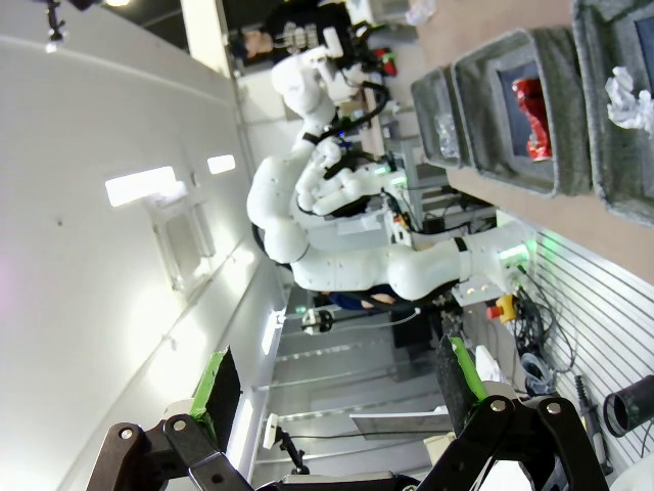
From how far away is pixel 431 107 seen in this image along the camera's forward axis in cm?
93.2

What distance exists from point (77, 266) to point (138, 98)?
1892mm

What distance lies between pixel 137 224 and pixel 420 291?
2422 mm

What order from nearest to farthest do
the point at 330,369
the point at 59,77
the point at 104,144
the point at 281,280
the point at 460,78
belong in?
the point at 460,78 → the point at 59,77 → the point at 104,144 → the point at 330,369 → the point at 281,280

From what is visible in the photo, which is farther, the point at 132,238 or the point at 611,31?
the point at 132,238

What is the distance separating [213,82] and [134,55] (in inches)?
84.36

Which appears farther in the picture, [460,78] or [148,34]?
[148,34]

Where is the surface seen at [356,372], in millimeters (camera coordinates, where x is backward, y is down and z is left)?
(-4426, 1460, -396)

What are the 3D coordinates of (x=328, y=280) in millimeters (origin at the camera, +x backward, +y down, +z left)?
(-1002, 73, -12)

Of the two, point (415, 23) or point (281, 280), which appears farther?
point (281, 280)

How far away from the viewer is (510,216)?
0.976 metres

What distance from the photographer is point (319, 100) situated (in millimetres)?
950

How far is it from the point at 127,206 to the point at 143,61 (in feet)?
5.782

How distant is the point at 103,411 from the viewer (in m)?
1.707

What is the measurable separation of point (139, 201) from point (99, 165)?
51.5cm

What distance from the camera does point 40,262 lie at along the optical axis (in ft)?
5.128

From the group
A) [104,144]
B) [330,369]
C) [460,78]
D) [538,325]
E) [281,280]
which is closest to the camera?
[460,78]

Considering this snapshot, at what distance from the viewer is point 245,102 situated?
5644 mm

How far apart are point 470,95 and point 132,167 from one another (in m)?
2.817

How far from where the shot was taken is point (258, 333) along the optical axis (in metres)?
4.685

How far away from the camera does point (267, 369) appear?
4.502 metres

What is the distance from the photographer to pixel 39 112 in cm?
167.4

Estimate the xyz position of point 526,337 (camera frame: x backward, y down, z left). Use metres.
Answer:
(-0.953, 0.240, -0.586)
